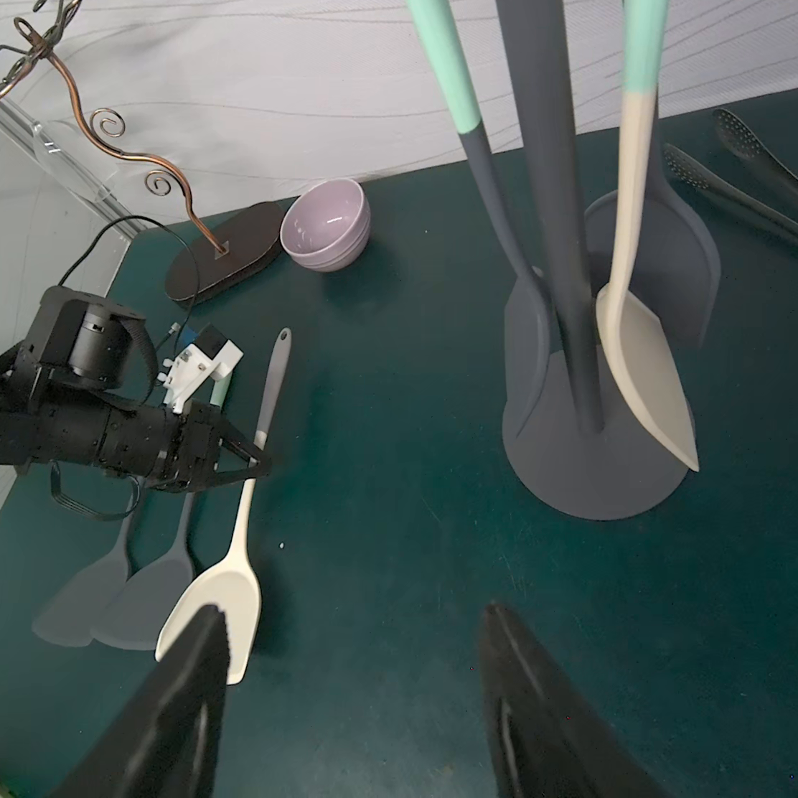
Query: Camera view: the spatula seen at (226, 587) left or right of the gripper?
A. left
B. right
Result: A
